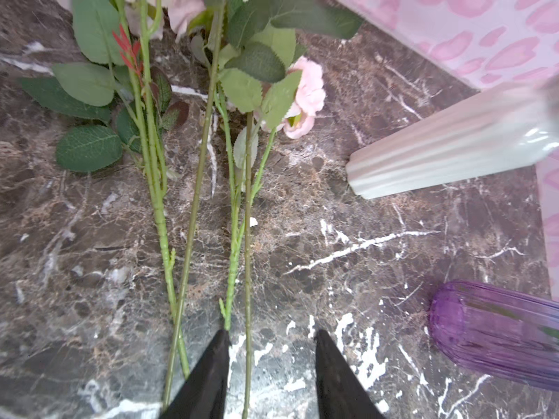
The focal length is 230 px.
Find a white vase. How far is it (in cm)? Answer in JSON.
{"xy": [492, 134], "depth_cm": 16.1}
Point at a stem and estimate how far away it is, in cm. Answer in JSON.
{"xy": [217, 25], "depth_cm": 18.3}
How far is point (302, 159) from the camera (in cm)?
25.8
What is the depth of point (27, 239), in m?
0.152
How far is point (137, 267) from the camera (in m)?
0.177
